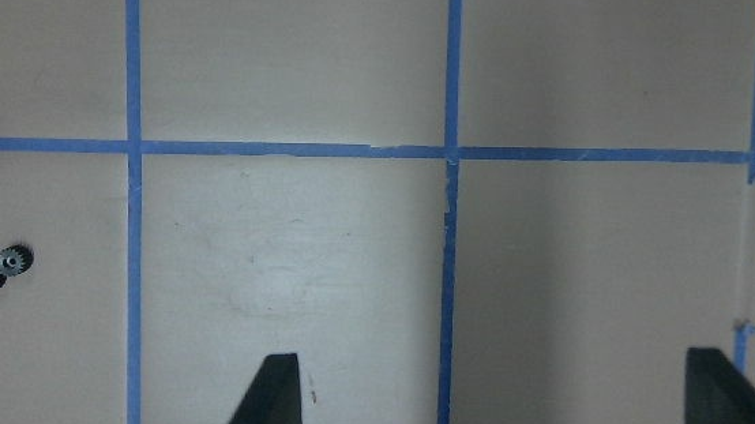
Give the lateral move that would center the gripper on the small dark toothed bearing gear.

12.9in left

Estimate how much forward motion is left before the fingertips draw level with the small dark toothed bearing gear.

11.8in

